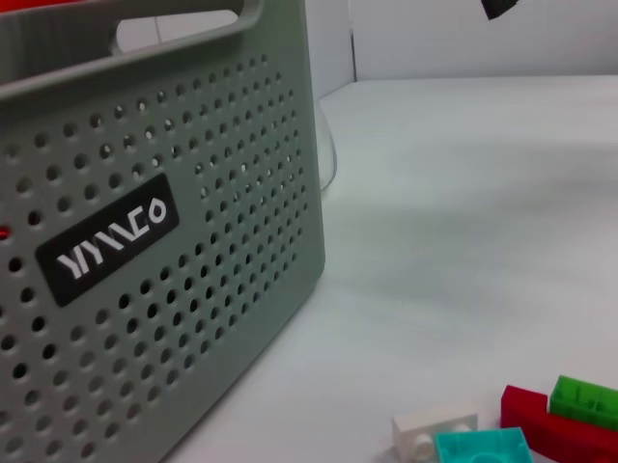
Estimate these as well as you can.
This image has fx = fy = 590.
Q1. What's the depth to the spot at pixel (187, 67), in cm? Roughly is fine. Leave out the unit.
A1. 22

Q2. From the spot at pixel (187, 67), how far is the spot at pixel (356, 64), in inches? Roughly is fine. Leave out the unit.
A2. 28

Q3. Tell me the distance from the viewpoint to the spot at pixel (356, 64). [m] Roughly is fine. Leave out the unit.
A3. 0.90

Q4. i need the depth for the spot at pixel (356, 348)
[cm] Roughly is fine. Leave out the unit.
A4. 30

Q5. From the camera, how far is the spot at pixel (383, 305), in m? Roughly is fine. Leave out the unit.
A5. 0.33

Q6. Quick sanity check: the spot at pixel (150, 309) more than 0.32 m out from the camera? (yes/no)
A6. No.

